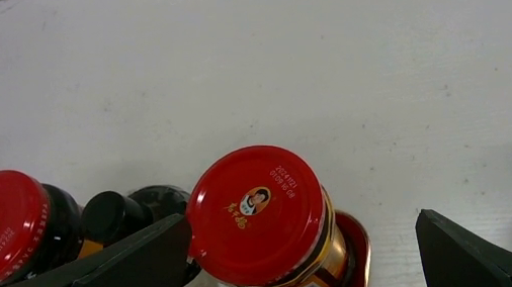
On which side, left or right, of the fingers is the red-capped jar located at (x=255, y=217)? Left
